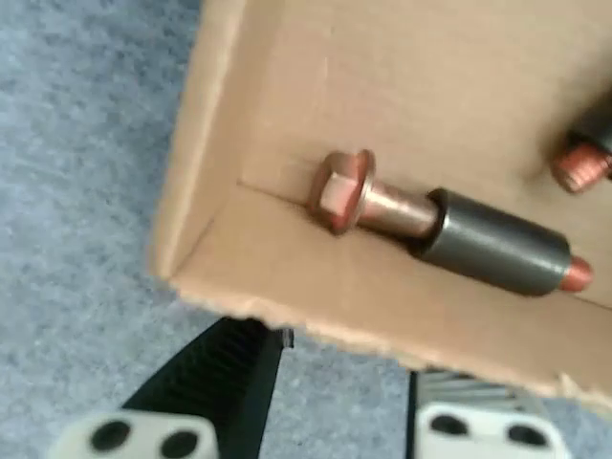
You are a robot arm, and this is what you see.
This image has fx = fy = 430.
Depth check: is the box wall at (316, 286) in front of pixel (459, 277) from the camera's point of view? Yes.
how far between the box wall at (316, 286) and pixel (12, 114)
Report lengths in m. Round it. 0.09m.
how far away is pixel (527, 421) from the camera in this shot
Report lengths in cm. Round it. 7cm.
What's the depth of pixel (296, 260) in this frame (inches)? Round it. 3in.
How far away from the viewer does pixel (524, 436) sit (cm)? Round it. 7cm.
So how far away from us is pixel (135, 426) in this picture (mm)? 74mm.
